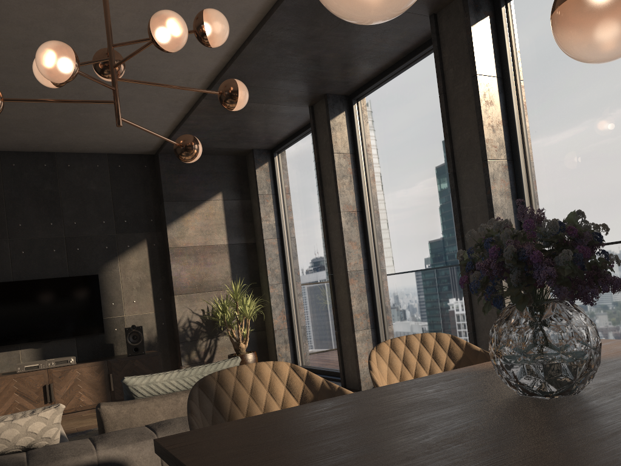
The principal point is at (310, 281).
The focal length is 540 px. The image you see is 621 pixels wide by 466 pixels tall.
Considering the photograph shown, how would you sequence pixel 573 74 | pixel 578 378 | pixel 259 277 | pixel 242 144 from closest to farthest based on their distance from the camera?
pixel 578 378
pixel 573 74
pixel 242 144
pixel 259 277

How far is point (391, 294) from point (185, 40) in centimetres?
326

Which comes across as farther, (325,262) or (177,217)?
(177,217)

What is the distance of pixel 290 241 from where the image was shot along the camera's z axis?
7.03 m

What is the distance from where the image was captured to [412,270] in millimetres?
4950

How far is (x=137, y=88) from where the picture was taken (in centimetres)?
485

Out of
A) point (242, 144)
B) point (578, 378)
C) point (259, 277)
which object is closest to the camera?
point (578, 378)

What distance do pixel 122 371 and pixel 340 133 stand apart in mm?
3560

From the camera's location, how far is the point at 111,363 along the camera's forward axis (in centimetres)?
603

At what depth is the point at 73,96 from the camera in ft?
16.0

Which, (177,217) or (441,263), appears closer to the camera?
(441,263)

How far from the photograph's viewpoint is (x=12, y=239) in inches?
240

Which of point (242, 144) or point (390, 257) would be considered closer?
point (390, 257)

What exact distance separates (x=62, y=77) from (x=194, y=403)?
185 centimetres

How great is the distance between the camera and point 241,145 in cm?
683

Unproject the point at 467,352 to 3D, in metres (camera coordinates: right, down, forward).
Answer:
(0.59, 0.26, 2.00)

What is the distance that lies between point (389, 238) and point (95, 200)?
371 centimetres

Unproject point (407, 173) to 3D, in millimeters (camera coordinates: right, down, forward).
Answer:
(886, -991, 4877)

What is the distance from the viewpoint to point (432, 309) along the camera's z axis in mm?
4755

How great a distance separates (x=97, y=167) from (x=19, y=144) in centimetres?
89

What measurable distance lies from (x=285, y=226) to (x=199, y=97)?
2.29 m

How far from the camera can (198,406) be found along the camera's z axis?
4.96 feet

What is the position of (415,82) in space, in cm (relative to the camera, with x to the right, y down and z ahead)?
(91, -175, 468)
